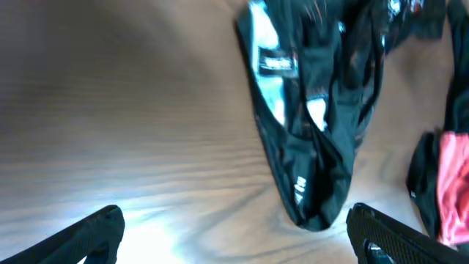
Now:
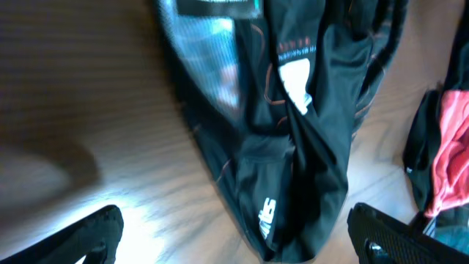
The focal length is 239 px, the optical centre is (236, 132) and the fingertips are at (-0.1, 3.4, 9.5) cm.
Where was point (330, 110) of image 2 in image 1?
[336, 131]
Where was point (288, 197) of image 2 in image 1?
[312, 185]
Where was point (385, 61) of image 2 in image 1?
[374, 104]
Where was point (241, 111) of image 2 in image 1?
[286, 126]
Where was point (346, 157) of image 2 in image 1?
[350, 161]
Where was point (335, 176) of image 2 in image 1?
[342, 169]
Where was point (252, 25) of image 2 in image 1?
[292, 81]
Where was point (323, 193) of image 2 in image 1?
[335, 180]
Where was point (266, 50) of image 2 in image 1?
[299, 94]
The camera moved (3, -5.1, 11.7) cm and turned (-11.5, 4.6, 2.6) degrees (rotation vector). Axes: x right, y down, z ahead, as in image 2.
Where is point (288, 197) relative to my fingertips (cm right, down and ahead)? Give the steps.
Same point in image 1: (312, 185)
Lens distortion: small
Corrected for the turn = (312, 185) rotated by (11.5, -4.6, -2.6) degrees = (291, 133)
Shift in y = 133 - 197 = -64 px
Pixels from centre = 133 - 132 = 1 px
Depth = (focal length · move down - pixels from centre · move ahead) / shift = (239 · (-5.1) - 1 · 11.7) / (-64) = (-1218.9 - 11.7) / (-64) = -1230.6 / (-64) = 19.2 cm
Right of the camera = (x - centre x) · depth / focal length = (288 - 236) · 19.2 / 239 = 4.2 cm
Down from the camera = (y - centre y) · depth / focal length = (197 - 132) · 19.2 / 239 = 5.2 cm
From the fingertips = (right, down, depth) - fingertips = (4.2, 5.2, 19.2) - (-0.1, 3.4, 9.5) = (4.3, 1.8, 9.7) cm
If I closed now, would that point be between the fingertips? no
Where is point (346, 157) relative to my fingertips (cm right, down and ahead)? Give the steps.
Same point in image 1: (350, 161)
Lens distortion: small
Corrected for the turn = (350, 161) rotated by (11.5, -4.6, -2.6) degrees = (327, 108)
Shift in y = 108 - 157 = -49 px
Pixels from centre = 108 - 132 = -24 px
Depth = (focal length · move down - pixels from centre · move ahead) / shift = (239 · (-5.1) - (-24) · 11.7) / (-49) = (-1218.9 - (-280.8)) / (-49) = -938.1 / (-49) = 19.1 cm
Right of the camera = (x - centre x) · depth / focal length = (346 - 236) · 19.1 / 239 = 8.8 cm
Down from the camera = (y - centre y) · depth / focal length = (157 - 132) · 19.1 / 239 = 2.0 cm
From the fingertips = (right, down, depth) - fingertips = (8.8, 2.0, 19.1) - (-0.1, 3.4, 9.5) = (8.9, -1.4, 9.6) cm
If I closed now, would that point be between the fingertips? no
